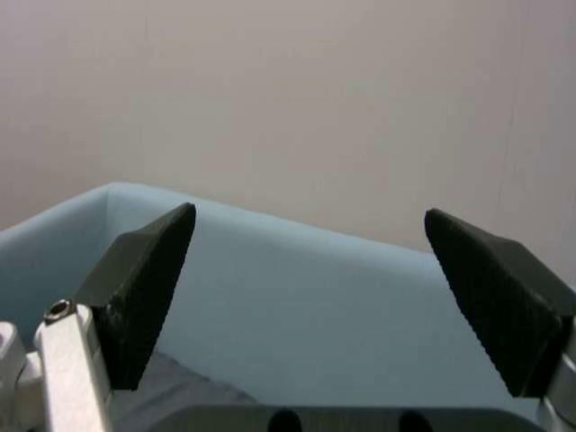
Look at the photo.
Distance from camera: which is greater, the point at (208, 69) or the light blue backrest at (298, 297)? The point at (208, 69)
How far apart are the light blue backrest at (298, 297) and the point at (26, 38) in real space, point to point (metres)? 1.484 m
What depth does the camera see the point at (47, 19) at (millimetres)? 1213 mm
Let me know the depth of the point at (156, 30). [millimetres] 1020 mm
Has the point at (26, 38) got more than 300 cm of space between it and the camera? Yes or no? No
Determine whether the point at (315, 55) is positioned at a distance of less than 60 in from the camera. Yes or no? Yes
